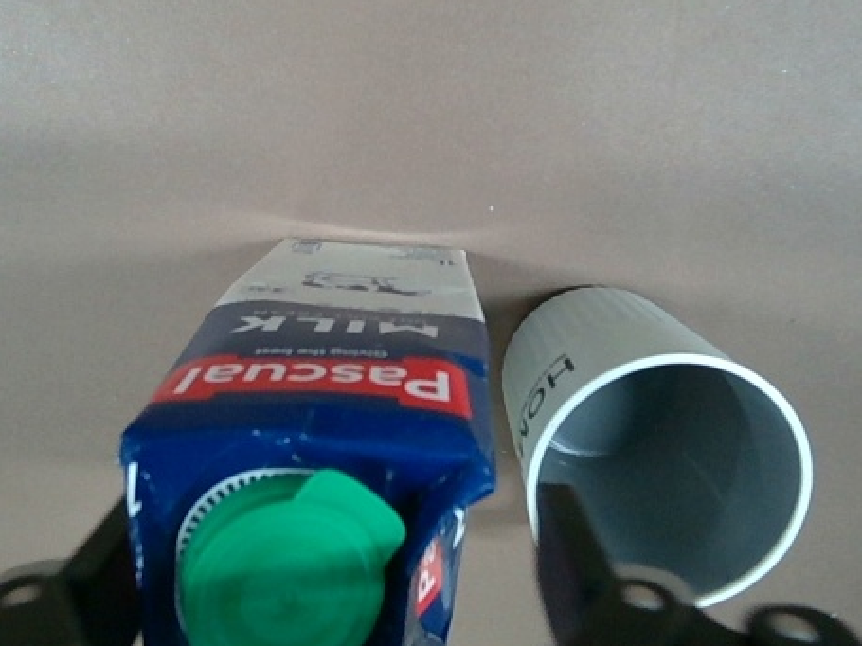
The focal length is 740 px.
**Question:** Along the gripper's pointing direction, would the cream-beige cup at 667,448 lie beyond a 91 millimetres advance?
**Answer:** Yep.

**Question:** What's the left-right, up-down, front-back correction to get the jaws on the milk at 319,440 (millimetres)?
**Answer:** 2 left / 38 up / 47 back

**Question:** how much do we shift the wrist sideways to center the fingers on the cream-beige cup at 667,448
Use millimetres.
**Answer:** 115 right

